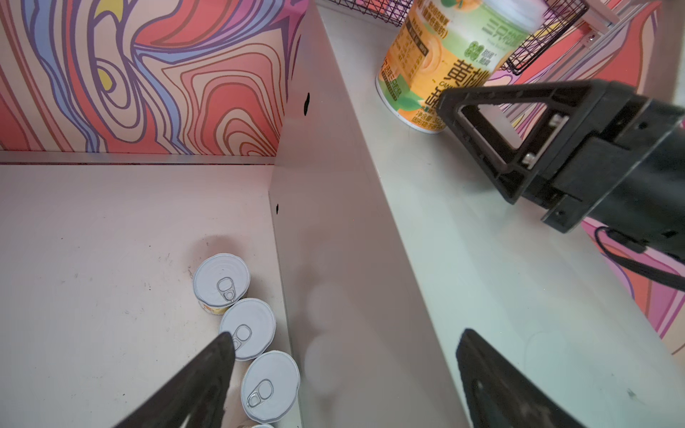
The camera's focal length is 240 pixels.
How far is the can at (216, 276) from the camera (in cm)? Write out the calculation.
Real span ≈ 7.3 cm
Edge pixels: (203, 262), (237, 300)
Apparent span = √((237 - 203)² + (300 - 262)²) = 51 px
Distance = focal length × real span / apparent span = 240 × 7.3 / 51 = 34.4 cm
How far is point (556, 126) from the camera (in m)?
0.125
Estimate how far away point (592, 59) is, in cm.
57.4
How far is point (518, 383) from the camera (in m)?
0.065
